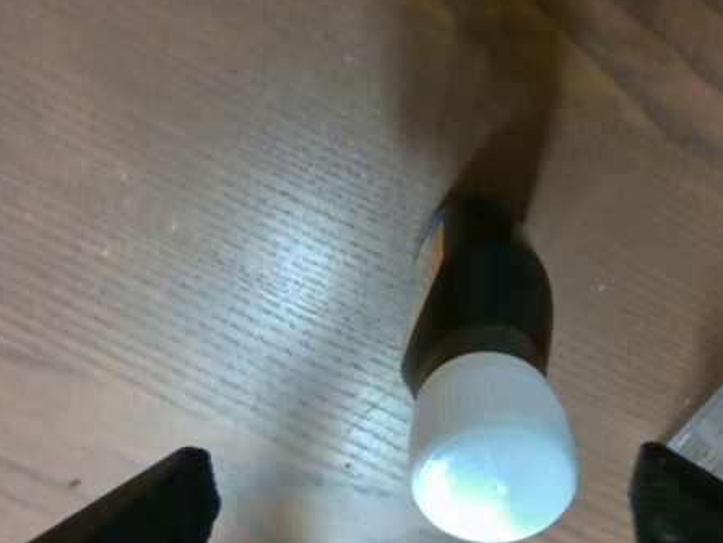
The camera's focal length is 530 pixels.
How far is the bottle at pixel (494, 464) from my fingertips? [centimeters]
2 centimeters.

